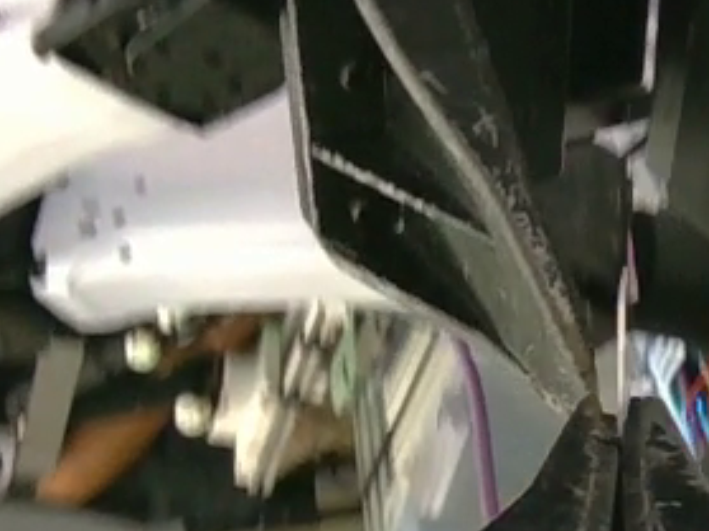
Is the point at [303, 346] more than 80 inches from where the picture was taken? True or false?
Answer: false
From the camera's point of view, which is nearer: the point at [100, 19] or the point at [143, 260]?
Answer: point at [100, 19]
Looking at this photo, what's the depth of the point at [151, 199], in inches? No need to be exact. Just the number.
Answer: 20
